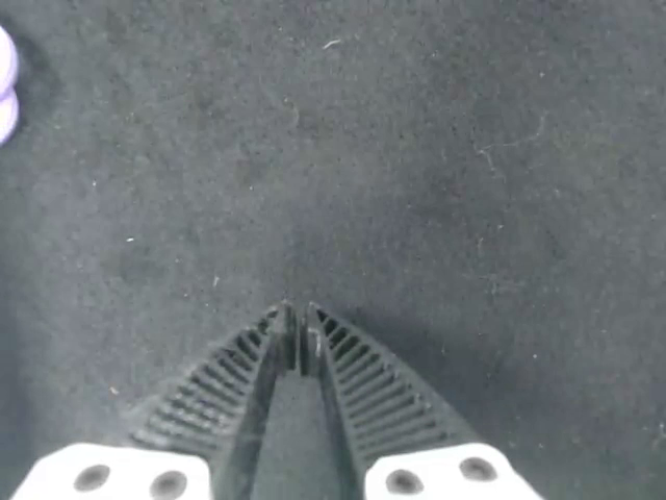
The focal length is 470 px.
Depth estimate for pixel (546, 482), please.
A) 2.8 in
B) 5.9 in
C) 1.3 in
B) 5.9 in
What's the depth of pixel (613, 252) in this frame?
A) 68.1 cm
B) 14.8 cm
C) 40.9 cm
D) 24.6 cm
B) 14.8 cm
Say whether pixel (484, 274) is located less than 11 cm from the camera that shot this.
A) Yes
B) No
B) No
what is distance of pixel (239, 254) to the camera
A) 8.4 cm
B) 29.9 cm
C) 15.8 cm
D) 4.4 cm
C) 15.8 cm
